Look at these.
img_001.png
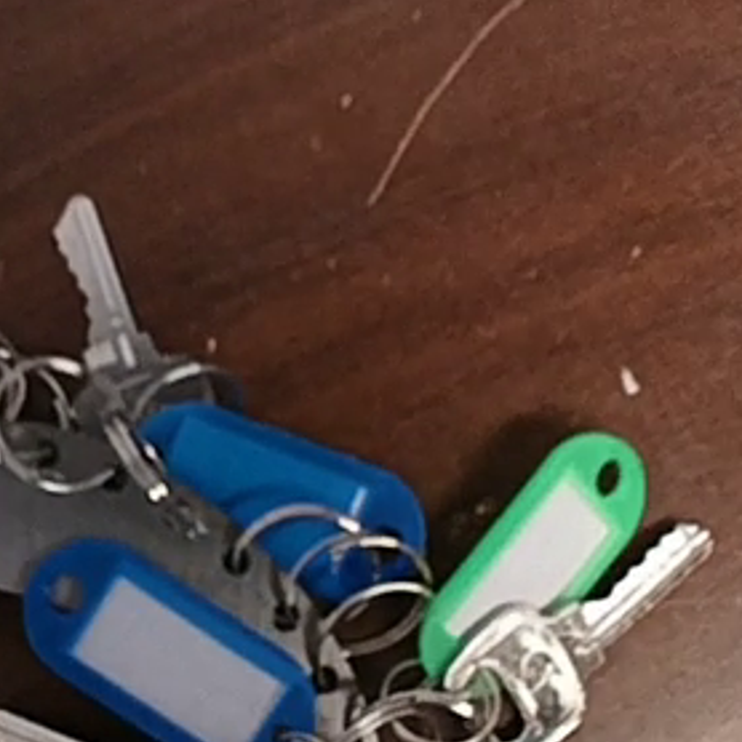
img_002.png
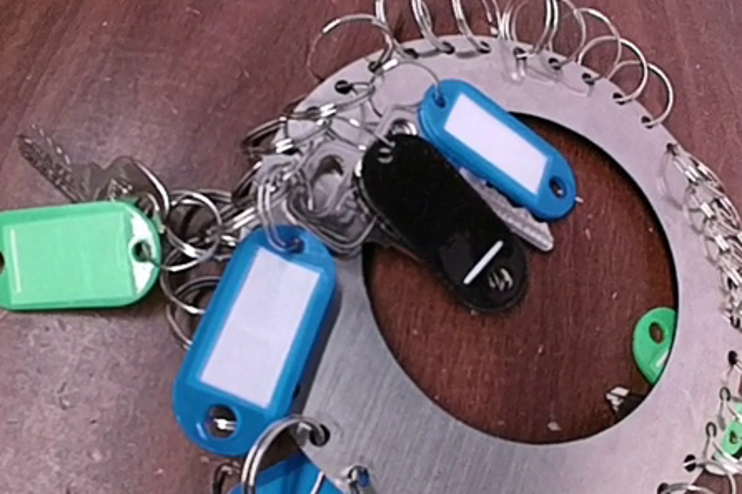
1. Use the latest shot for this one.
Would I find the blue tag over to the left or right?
right
